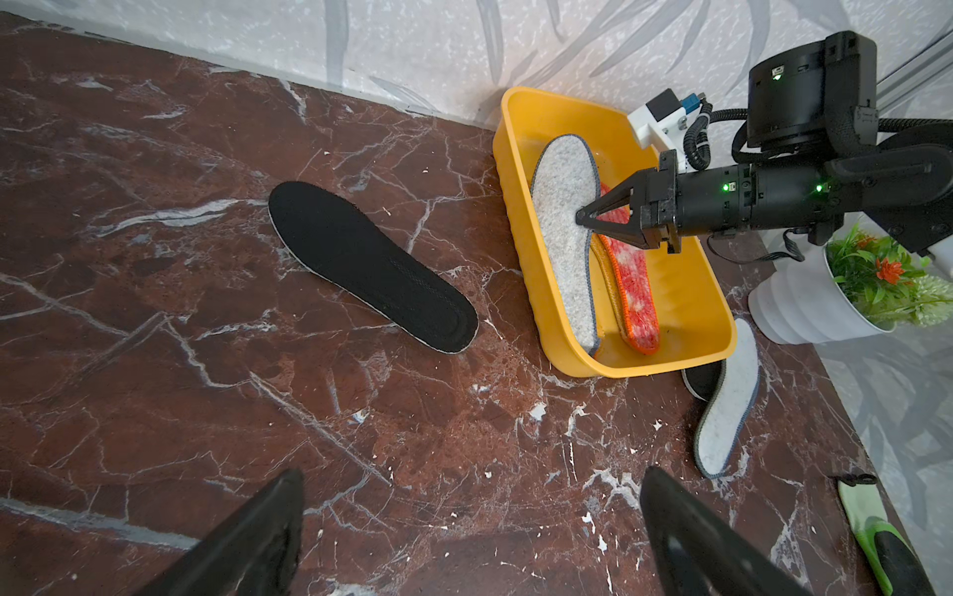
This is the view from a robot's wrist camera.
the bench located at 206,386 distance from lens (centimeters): 25.3
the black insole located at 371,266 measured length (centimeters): 23.7
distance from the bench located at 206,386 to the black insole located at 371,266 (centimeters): 15.6
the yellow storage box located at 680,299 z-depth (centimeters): 44.6
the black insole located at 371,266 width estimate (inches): 2.6
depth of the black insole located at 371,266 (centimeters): 32.8
